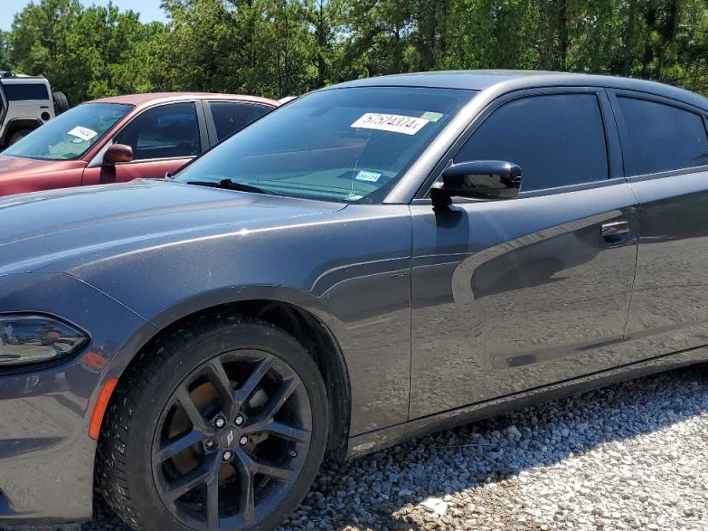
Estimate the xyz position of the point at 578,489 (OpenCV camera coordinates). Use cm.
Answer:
(91, 91, 358)

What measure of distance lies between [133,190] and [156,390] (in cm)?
122

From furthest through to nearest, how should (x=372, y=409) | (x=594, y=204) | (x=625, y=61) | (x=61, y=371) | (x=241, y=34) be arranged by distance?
1. (x=241, y=34)
2. (x=625, y=61)
3. (x=594, y=204)
4. (x=372, y=409)
5. (x=61, y=371)

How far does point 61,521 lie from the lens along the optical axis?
2657 millimetres

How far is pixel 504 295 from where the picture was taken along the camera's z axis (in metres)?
3.50

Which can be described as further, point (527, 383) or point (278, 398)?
point (527, 383)

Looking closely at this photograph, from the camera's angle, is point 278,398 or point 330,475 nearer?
point 278,398

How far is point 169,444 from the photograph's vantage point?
277 centimetres

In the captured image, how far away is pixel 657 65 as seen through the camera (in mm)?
29543

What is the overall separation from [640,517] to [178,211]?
2.06m

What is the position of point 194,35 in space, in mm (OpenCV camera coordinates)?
(-7000, -10067, 39717)

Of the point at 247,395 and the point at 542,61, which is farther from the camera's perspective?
the point at 542,61

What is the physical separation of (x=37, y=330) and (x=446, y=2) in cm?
3915

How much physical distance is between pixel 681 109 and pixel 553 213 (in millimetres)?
1299

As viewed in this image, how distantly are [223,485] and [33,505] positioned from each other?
26.4 inches

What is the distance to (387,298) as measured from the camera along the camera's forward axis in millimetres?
3173

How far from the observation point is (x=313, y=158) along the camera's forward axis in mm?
3739

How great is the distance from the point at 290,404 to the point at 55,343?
32.9 inches

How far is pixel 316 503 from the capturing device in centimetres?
338

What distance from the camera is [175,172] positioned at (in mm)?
4120

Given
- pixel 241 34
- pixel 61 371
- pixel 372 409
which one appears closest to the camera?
pixel 61 371

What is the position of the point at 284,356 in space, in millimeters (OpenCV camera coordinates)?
(-232, 304, 2953)

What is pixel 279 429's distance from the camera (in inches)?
117
